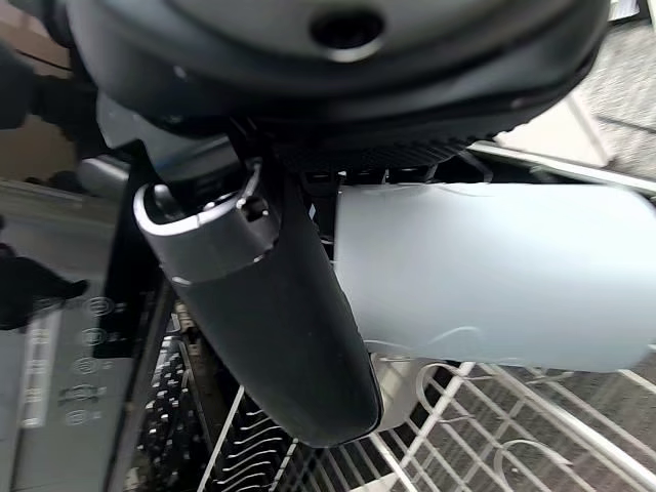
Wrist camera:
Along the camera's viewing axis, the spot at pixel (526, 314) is 104 mm out.
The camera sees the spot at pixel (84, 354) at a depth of 181 mm.
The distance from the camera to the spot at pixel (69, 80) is 143 mm.
